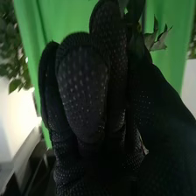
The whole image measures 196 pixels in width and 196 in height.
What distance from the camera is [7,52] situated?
2282mm

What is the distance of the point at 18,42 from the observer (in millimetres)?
2343

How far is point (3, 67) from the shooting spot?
2.286 metres

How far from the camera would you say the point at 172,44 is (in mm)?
1097

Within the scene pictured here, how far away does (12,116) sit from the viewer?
249.2cm

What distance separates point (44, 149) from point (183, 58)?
3538 mm

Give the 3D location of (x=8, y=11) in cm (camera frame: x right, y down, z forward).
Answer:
(-199.9, -107.3, 217.0)

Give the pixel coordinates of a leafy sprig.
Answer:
[159,42]

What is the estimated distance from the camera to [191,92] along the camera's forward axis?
106.77 inches

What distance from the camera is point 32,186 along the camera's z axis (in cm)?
248.0

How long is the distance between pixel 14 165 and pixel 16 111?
30.53 inches

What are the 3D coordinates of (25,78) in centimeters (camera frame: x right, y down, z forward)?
(-198.0, -29.1, 265.1)

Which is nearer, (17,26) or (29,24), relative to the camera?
(29,24)

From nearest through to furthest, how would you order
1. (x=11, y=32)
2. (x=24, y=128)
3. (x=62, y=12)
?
1. (x=62, y=12)
2. (x=11, y=32)
3. (x=24, y=128)

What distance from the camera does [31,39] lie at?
1154 mm

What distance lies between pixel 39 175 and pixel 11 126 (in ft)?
3.257

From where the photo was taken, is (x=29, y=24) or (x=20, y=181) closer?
(x=29, y=24)

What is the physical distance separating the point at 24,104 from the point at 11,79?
22.53 inches
